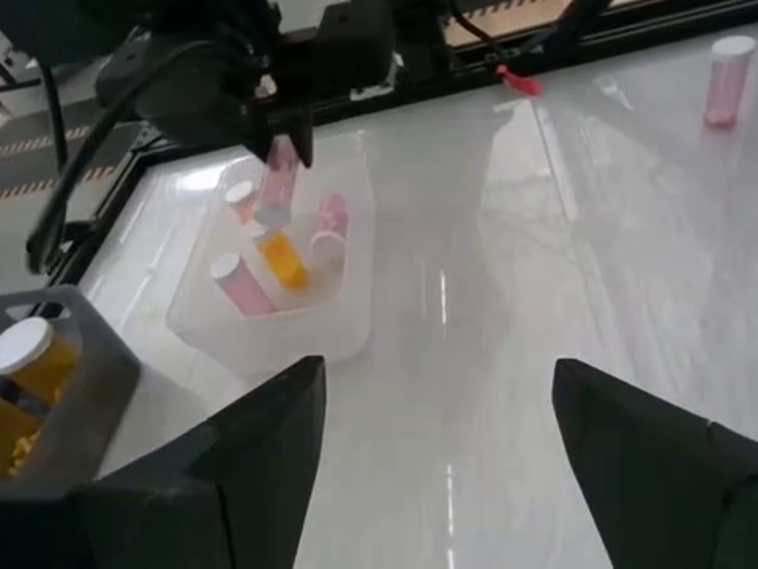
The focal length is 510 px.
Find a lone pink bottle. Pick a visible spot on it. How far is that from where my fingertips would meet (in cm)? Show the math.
Where the fingertips would meet: at (443, 378), depth ~ 11.0 cm
Lone pink bottle: at (728, 79), depth ~ 37.0 cm
Ahead = object depth - fingertip depth = 37.0 - 11.0 = 26.0 cm
Right of the fingertips ~ 23.3 cm
Down from the fingertips ~ -17.2 cm
Total distance = sqrt(ahead**2 + right**2 + down**2) = sqrt(26.0**2 + 23.3**2 + (-17.2)**2) = 38.9 cm
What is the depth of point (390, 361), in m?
0.343
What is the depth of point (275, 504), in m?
0.074
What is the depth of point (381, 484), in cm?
29.1
